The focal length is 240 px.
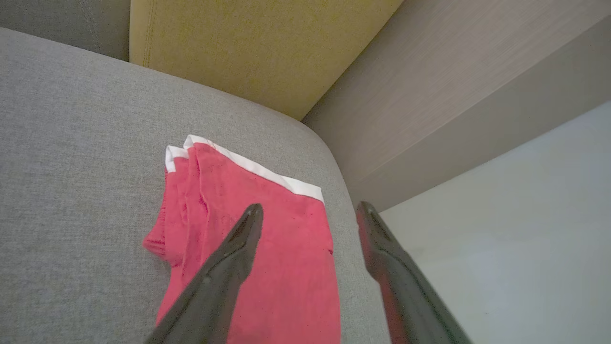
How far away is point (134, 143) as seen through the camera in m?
0.189

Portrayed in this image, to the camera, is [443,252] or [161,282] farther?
[443,252]

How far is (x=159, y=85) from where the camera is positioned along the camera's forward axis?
239mm

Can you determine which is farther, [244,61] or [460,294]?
[460,294]

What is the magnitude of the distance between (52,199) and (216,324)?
0.518 feet

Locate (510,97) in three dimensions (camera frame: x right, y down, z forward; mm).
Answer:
(248, -114, 274)

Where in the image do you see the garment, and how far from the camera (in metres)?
(287, 258), 0.178 metres

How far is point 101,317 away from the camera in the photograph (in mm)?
129

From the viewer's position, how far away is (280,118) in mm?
345

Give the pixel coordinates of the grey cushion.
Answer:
[71, 143]

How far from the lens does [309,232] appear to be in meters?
0.209

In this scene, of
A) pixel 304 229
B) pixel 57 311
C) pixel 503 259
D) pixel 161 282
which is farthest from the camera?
pixel 503 259

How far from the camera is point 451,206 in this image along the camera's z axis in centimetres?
52.1

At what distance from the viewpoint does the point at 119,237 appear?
0.498 feet

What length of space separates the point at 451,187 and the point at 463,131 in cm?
23.7

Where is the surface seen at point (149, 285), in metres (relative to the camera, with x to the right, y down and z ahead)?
(-0.101, 0.061, 0.150)

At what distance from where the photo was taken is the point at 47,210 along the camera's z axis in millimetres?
136

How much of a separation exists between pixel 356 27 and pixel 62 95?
341 millimetres

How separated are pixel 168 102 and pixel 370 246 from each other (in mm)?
244
